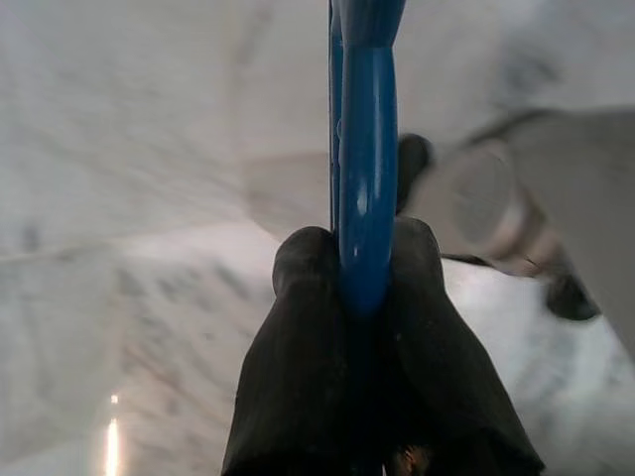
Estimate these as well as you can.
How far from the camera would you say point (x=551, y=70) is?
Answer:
About 55.2 centimeters.
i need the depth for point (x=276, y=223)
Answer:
About 58.4 centimeters.
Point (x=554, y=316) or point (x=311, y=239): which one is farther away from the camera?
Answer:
Point (x=554, y=316).
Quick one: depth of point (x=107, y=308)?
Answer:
About 64.3 centimeters.
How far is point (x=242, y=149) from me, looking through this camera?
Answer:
About 57.2 centimeters.
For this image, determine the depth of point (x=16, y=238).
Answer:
About 62.8 centimeters.
